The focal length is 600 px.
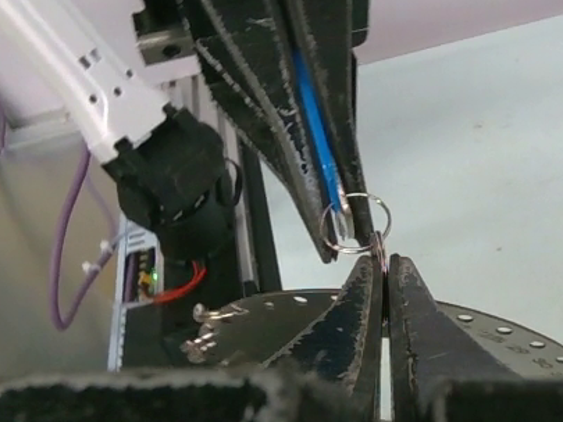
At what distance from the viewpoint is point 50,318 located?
1.934 feet

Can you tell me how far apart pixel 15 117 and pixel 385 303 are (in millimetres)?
803

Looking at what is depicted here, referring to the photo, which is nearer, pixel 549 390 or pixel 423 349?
pixel 549 390

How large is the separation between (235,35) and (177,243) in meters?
0.410

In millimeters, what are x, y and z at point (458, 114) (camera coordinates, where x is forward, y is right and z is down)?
(646, 198, -109)

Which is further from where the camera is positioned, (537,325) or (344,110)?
(537,325)

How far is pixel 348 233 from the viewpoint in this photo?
0.165 metres

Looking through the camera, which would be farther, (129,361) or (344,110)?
(129,361)

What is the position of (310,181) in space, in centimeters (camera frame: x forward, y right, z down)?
(16.4, 0.8, -0.8)

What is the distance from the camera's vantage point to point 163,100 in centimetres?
49.0

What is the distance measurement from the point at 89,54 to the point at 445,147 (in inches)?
13.76

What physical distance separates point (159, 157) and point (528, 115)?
39.0 centimetres

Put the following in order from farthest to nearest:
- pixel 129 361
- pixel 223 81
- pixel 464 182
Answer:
pixel 464 182 > pixel 129 361 > pixel 223 81

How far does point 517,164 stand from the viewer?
573 mm

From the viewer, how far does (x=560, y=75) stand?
2.134 feet

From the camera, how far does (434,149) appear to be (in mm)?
618

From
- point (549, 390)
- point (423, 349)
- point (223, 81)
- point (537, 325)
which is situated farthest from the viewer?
point (537, 325)

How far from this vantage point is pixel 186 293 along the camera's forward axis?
557 mm

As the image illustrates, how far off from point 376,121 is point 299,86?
0.529 metres

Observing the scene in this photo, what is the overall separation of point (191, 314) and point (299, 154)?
403mm

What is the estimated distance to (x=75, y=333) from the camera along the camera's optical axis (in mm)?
569

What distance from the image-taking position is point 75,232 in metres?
0.667

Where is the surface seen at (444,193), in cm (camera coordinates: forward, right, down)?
(57.1, 16.0, -1.7)
